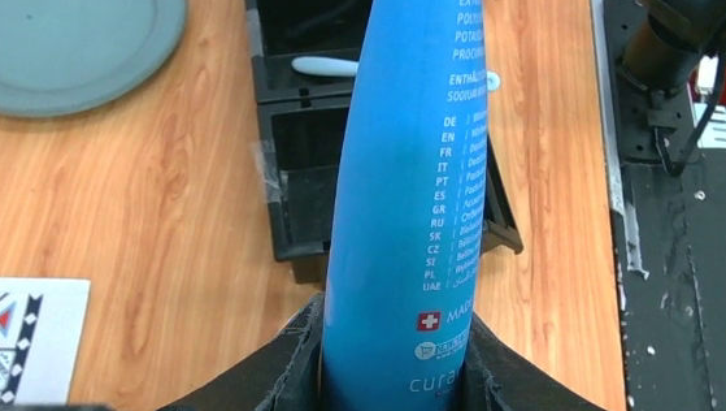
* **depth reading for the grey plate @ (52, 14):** 52.7 cm
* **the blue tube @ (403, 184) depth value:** 8.1 cm
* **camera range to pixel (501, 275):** 43.7 cm
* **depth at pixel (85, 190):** 45.8 cm
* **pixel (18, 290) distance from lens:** 41.8 cm
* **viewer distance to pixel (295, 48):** 52.0 cm
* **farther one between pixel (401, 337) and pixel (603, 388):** pixel (603, 388)
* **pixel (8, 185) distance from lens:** 45.8 cm
